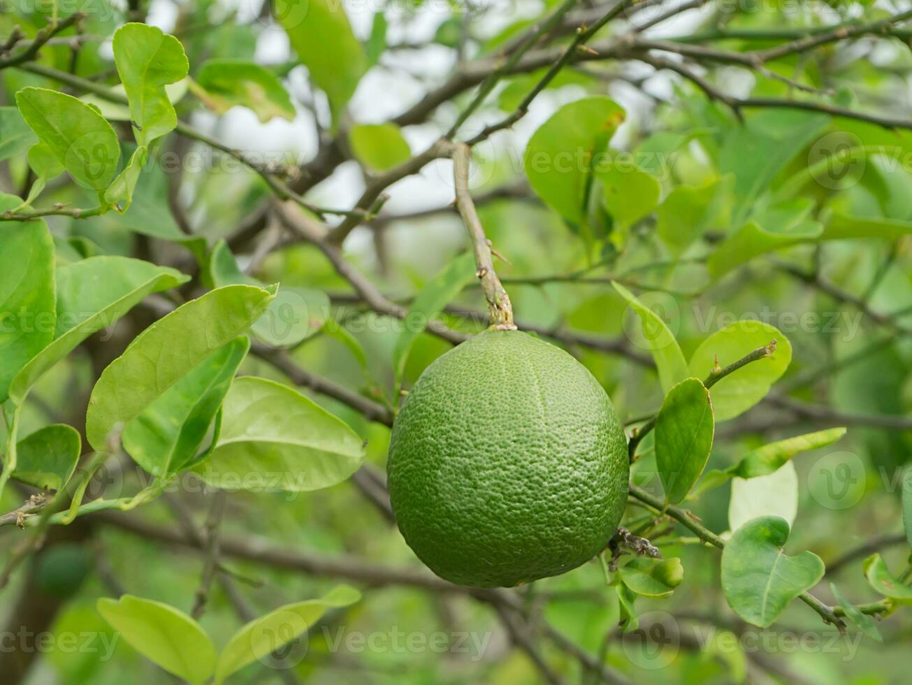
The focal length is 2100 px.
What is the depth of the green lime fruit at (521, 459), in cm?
52.6
